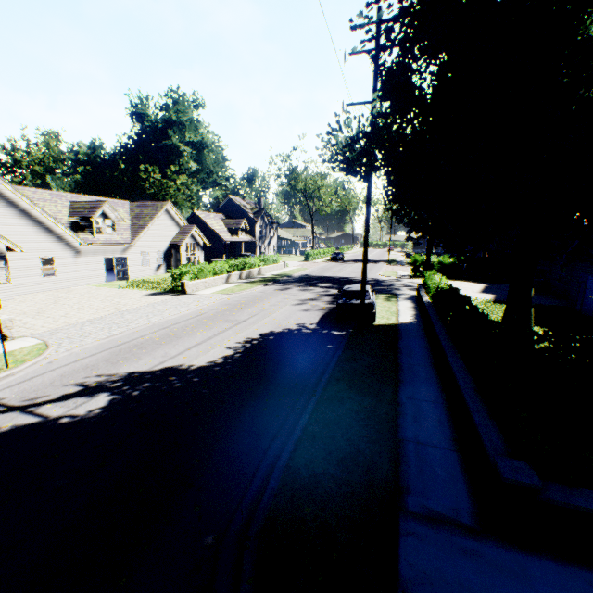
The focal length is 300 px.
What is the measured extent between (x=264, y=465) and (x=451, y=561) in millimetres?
3099

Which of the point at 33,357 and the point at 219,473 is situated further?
the point at 33,357

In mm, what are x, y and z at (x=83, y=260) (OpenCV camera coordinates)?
(-17325, -2906, 24156)

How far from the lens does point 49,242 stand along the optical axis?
21688 millimetres

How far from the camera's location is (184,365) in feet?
31.5

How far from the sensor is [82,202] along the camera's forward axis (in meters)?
26.1

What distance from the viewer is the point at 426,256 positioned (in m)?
32.5

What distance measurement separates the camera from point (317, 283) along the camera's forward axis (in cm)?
2703

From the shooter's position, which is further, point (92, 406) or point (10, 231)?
point (10, 231)

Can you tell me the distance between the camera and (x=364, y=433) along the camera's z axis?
20.5 ft

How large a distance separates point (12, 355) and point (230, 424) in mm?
8822

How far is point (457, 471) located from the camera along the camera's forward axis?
17.3 ft

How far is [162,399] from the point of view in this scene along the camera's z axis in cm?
760

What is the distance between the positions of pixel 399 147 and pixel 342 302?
7066 millimetres

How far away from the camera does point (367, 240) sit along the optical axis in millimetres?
12008

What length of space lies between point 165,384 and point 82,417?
1.99m

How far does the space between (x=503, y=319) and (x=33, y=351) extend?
17512 millimetres

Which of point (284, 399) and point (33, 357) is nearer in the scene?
point (284, 399)

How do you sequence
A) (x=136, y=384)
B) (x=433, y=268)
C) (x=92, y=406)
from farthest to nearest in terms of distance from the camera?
(x=433, y=268) > (x=136, y=384) > (x=92, y=406)

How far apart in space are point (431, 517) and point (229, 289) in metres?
20.4

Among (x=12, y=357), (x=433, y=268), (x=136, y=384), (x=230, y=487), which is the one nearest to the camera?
(x=230, y=487)

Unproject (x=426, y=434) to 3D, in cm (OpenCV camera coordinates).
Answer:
(275, 291, 627)

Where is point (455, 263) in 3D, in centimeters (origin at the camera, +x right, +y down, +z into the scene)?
(1725, -357, 3219)
